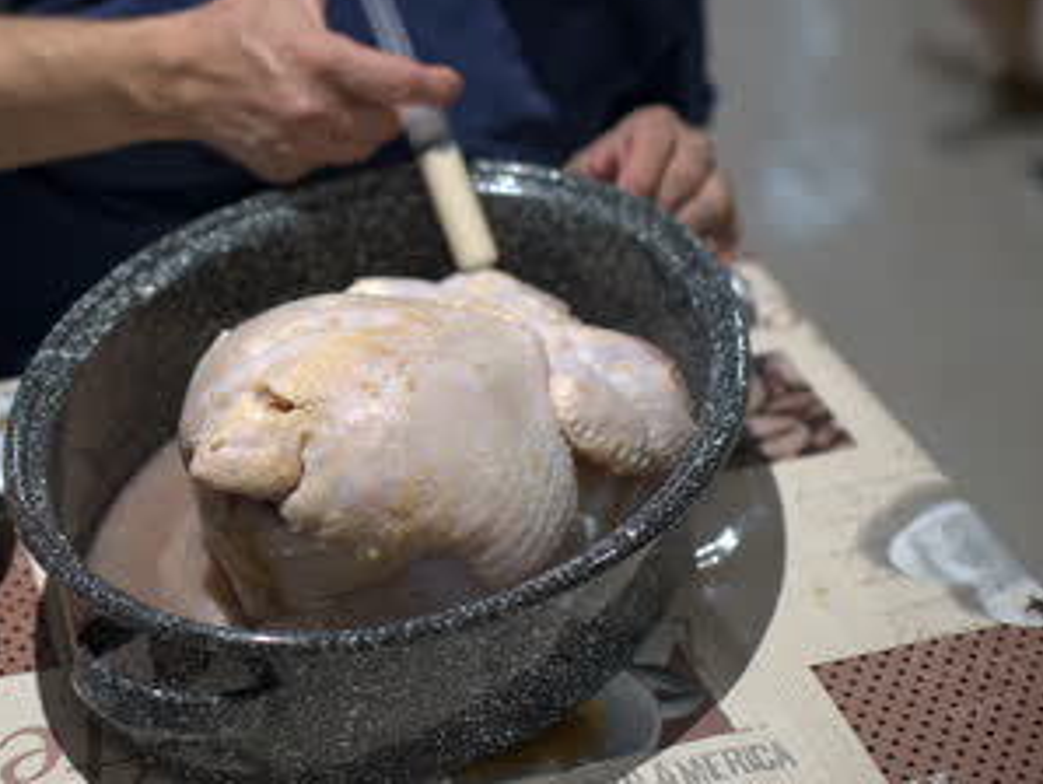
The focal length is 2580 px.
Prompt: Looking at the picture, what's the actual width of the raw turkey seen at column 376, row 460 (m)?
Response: 0.19 meters.

